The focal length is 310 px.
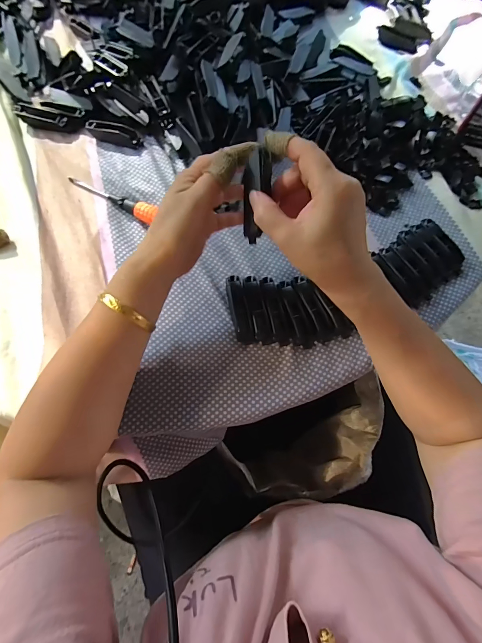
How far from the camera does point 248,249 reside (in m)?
0.37

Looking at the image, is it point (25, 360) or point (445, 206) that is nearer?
point (25, 360)

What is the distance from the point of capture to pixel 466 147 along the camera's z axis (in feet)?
1.44

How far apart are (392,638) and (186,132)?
1.624 feet

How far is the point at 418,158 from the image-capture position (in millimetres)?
422

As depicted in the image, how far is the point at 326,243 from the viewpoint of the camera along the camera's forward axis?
22.3 centimetres

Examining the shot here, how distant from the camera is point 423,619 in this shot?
193 millimetres

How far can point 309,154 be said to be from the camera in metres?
0.22

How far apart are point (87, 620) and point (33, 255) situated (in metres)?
0.34

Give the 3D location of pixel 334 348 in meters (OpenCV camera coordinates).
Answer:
(0.099, 0.028, 0.331)

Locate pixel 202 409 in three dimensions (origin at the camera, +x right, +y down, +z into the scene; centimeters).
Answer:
(-3.7, 8.6, 30.4)

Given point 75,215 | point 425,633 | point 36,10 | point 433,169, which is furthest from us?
point 36,10

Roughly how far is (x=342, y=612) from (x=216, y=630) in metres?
0.09

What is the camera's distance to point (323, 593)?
0.24 m

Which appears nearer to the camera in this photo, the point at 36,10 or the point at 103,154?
the point at 103,154

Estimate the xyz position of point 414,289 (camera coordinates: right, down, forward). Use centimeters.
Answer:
(19.1, -3.5, 34.2)

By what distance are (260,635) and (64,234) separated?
40.7 centimetres

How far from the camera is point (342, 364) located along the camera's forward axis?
0.32 meters

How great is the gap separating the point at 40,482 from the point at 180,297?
0.20 meters

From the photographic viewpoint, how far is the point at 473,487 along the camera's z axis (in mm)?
236

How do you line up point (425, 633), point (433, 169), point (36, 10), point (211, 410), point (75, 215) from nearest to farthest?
point (425, 633)
point (211, 410)
point (75, 215)
point (433, 169)
point (36, 10)

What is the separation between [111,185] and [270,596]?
0.44m

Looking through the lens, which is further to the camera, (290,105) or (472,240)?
(290,105)
